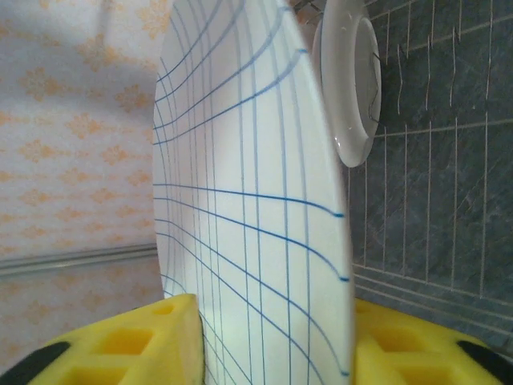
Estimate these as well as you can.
### Which side of the smaller white plate at column 353, row 89 do I nudge, right or left, so it ends up closer to the middle of the image?
right

### Suppose a fan blew on the smaller white plate at column 353, row 89 from the side that faces away from the centre of the picture. Which way would it get pushed, left or right?
left

